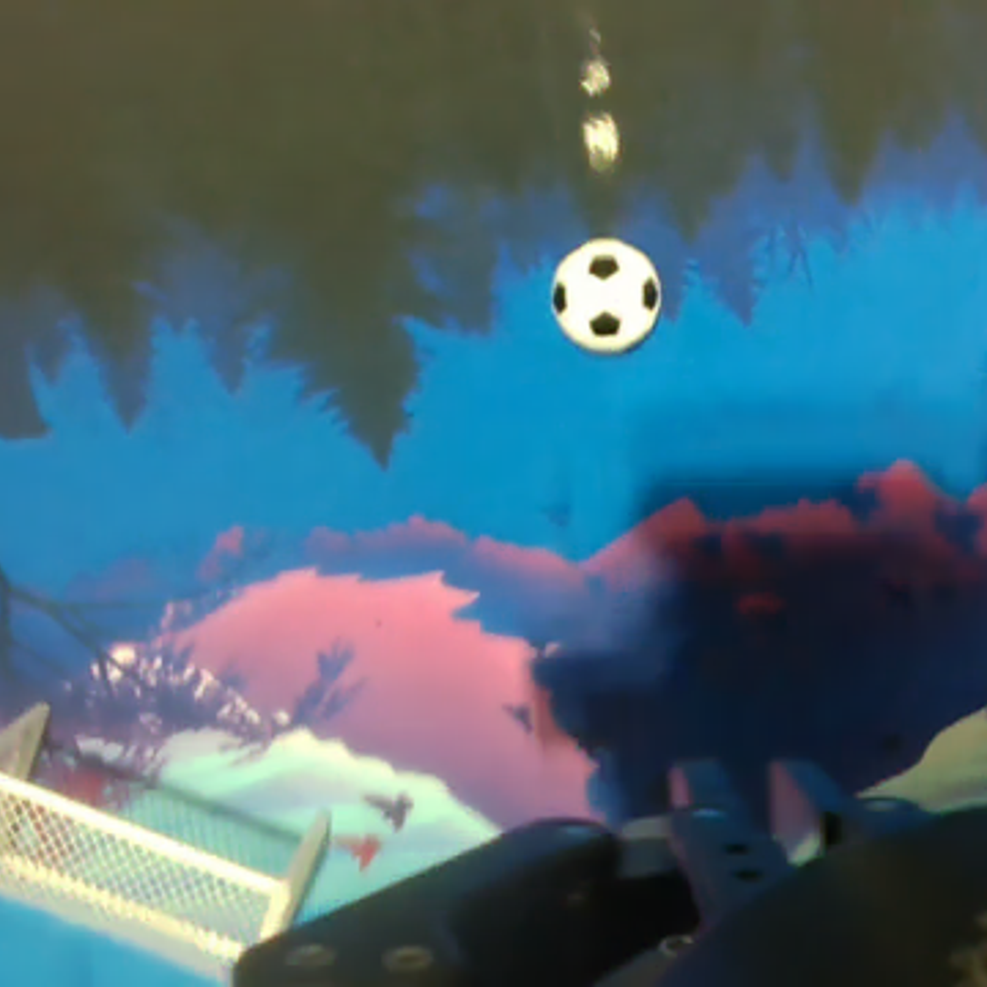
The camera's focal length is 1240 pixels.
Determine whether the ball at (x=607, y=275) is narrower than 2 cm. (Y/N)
N
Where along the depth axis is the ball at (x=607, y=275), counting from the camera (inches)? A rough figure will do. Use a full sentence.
The ball at (x=607, y=275) is at a depth of 15 in.
